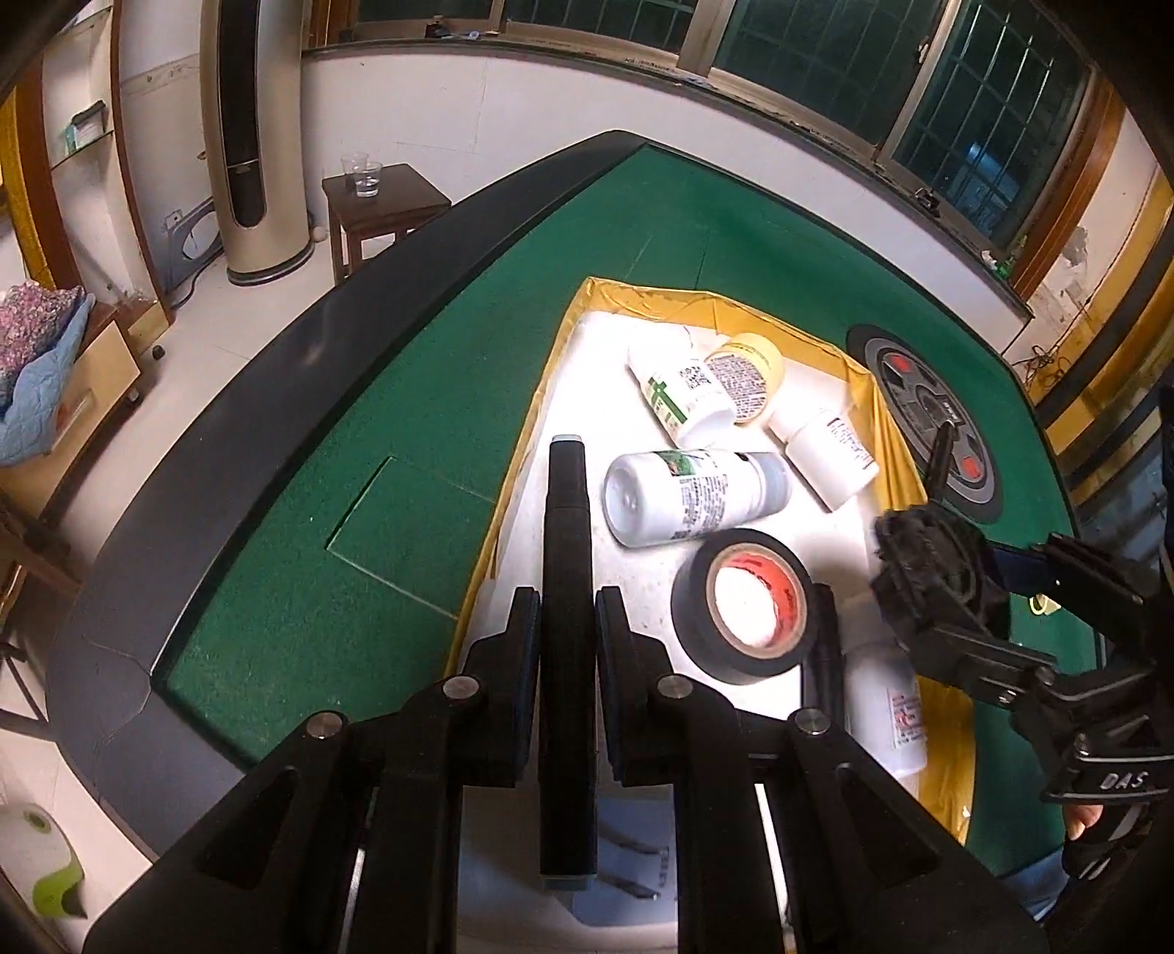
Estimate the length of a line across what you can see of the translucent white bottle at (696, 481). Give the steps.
True size ≈ 3.1 cm
Edges: (692, 450), (703, 534)
Size in the image = √((703 − 692)² + (534 − 450)²) = 85 px
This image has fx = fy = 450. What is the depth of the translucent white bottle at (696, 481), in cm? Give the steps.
Distance = focal length × true size / size in the image = 450 × 3.1 / 85 = 16.4 cm
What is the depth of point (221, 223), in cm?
105.4
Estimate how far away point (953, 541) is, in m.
0.108
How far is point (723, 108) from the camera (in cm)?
86.8
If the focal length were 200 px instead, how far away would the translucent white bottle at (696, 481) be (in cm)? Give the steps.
Distance = focal length × true size / size in the image = 200 × 3.1 / 85 = 7.3 cm
